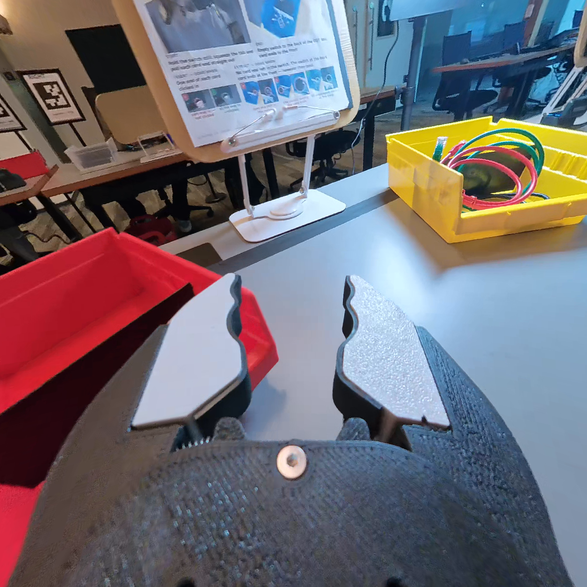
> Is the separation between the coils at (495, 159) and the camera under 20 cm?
No.
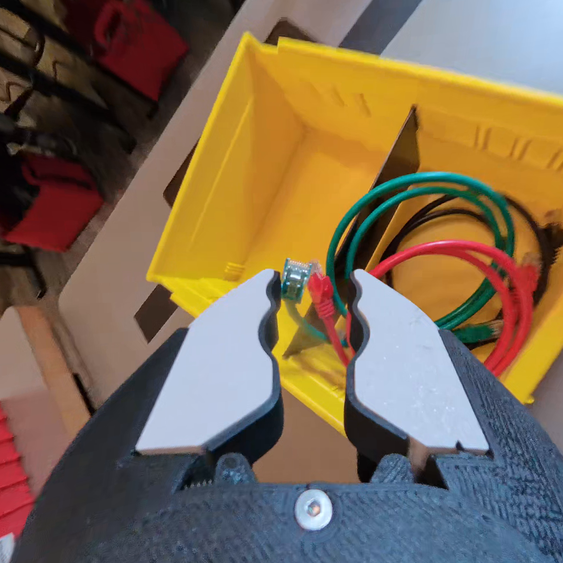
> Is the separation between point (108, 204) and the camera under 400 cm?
Yes.
